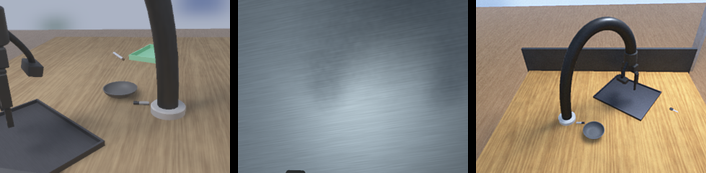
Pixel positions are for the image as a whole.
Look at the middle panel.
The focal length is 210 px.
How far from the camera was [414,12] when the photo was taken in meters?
0.14

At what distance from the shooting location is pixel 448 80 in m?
0.15

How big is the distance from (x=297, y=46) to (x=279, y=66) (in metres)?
0.02

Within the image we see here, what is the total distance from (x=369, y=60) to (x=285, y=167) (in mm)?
115

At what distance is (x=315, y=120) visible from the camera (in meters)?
0.16

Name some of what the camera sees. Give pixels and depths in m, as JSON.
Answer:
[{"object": "tray", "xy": [358, 86], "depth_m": 0.152}]

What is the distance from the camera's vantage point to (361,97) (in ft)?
0.51

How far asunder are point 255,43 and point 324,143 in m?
0.09

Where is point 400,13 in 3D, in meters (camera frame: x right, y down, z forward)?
(0.032, -0.048, 0.137)

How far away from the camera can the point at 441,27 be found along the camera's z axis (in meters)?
0.14

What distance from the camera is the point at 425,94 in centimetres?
15.0

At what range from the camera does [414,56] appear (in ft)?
0.47

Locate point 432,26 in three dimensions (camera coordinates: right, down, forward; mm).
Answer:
(54, -40, 137)

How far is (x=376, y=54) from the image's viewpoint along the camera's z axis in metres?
0.14
